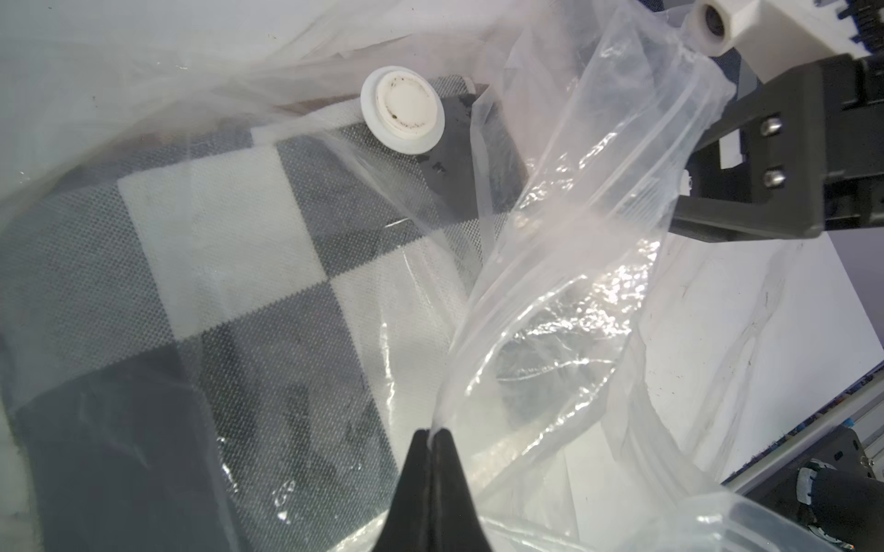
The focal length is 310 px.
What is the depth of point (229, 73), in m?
0.280
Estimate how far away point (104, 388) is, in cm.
14.2
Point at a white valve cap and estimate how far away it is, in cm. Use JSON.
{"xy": [400, 102], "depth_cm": 19.4}
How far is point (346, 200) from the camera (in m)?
0.182
